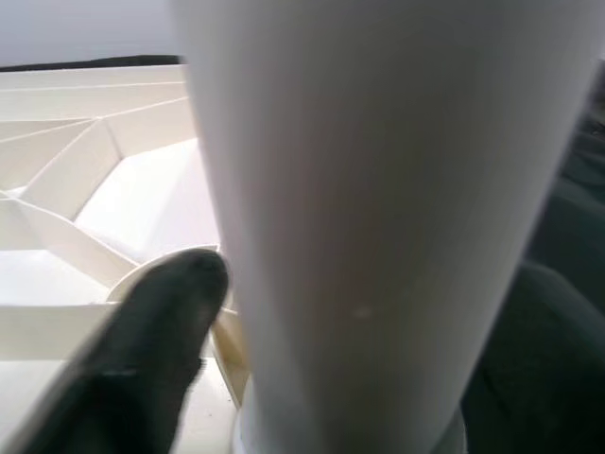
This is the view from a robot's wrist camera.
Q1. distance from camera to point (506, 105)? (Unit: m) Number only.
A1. 0.057

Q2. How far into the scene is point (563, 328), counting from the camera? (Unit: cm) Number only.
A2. 6.0

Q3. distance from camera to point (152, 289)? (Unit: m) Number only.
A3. 0.071

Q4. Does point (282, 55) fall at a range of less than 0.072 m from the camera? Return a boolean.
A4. true

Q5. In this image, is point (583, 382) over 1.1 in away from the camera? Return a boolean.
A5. true

